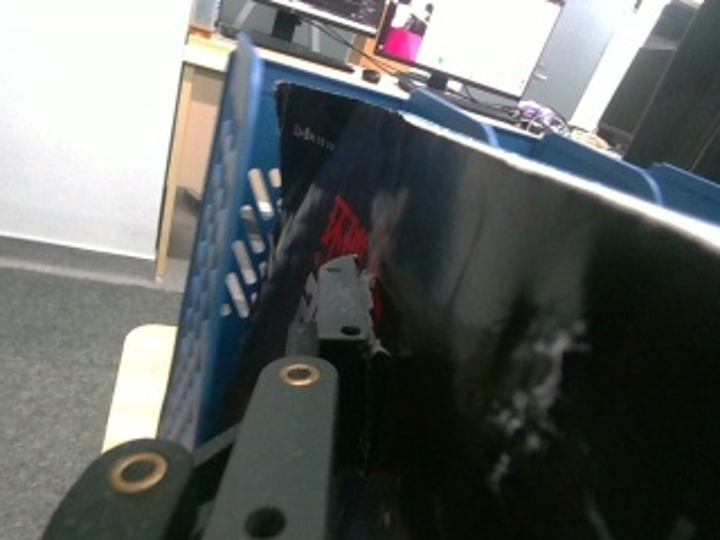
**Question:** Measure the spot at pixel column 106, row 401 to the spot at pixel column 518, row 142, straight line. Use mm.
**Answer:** 1107 mm

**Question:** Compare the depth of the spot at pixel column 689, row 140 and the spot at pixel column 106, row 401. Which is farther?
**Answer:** the spot at pixel column 689, row 140

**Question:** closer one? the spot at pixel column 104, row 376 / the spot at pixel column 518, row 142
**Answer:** the spot at pixel column 518, row 142

